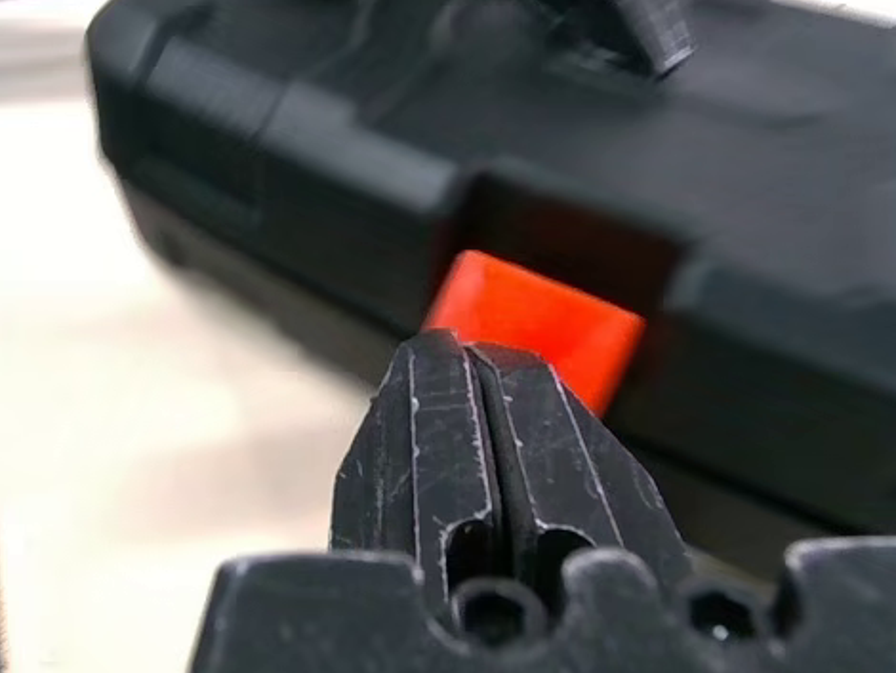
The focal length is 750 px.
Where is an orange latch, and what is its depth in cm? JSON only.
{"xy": [538, 323], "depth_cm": 12.9}
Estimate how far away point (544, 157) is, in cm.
13.6
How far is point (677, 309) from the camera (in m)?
0.120
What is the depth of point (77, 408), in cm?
16.2
